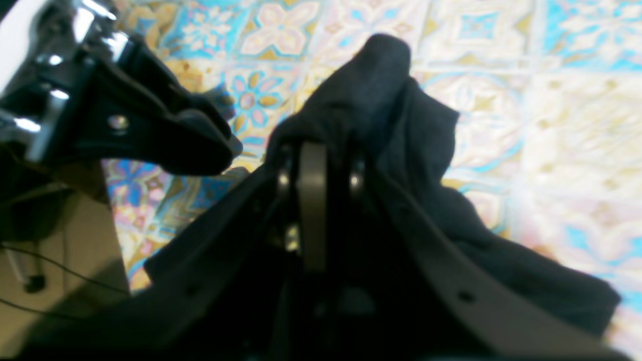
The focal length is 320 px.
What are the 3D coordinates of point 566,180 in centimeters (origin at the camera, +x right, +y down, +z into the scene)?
(15.5, 0.0, 19.8)

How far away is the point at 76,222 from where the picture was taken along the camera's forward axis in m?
1.275

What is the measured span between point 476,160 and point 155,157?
201 mm

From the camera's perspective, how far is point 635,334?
162mm

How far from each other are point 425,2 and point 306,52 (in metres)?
0.112

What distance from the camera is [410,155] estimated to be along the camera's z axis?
19.7 centimetres

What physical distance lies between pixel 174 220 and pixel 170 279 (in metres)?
0.223

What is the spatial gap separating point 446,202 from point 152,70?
0.207 metres

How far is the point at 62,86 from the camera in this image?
0.141 meters

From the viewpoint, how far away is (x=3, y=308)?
1.231m

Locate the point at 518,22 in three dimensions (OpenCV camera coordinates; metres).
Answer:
(0.155, -0.124, 0.245)

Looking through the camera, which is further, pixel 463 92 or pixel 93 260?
pixel 93 260

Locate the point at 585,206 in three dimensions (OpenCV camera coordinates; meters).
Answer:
(0.161, 0.016, 0.190)

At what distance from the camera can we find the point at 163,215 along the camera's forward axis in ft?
0.886

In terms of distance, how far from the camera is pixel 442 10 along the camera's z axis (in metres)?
0.268

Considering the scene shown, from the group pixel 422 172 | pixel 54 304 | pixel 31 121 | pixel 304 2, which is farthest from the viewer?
pixel 54 304

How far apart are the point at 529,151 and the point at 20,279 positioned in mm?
1719

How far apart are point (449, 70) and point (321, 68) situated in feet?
0.345

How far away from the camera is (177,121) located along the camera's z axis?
170 millimetres

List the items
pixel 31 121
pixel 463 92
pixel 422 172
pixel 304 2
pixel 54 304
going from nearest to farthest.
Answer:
1. pixel 31 121
2. pixel 422 172
3. pixel 463 92
4. pixel 304 2
5. pixel 54 304

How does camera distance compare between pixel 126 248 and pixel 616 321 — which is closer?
pixel 616 321

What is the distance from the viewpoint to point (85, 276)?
1.182m

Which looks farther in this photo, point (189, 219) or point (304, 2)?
point (304, 2)
